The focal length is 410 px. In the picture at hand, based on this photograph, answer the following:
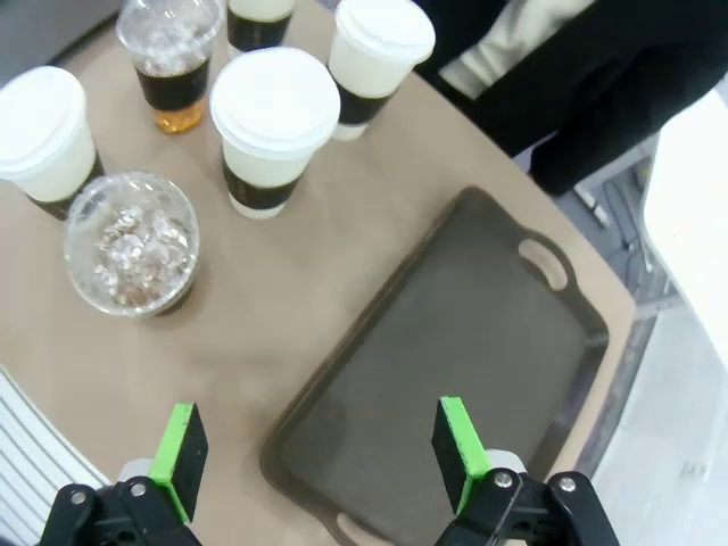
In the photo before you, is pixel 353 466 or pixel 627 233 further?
pixel 627 233

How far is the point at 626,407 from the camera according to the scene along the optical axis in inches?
64.42

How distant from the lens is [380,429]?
0.391 m

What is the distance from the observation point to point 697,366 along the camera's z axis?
1.426m

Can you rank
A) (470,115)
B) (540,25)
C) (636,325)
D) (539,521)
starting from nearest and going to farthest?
1. (539,521)
2. (540,25)
3. (470,115)
4. (636,325)

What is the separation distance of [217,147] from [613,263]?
2158 millimetres

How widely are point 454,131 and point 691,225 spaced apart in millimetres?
649

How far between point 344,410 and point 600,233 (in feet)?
6.737

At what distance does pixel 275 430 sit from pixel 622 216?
7.870ft

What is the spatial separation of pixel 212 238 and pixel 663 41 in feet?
1.751

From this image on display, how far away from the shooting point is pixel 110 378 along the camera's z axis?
325 millimetres

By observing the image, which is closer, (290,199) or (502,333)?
(290,199)

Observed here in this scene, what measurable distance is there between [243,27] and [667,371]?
6.973ft

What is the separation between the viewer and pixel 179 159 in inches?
15.20

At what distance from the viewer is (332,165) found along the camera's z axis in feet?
1.440

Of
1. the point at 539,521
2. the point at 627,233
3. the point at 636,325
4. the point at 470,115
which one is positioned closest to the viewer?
the point at 539,521

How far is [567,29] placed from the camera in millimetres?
373

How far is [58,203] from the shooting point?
0.840 ft

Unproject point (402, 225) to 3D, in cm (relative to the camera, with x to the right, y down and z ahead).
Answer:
(4.1, -6.3, 44.9)

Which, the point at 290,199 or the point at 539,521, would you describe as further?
the point at 290,199

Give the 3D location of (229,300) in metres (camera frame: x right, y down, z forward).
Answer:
(-0.128, 0.017, 0.376)

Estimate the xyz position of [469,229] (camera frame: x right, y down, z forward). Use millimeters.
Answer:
(123, -63, 473)

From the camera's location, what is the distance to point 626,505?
1.204 meters
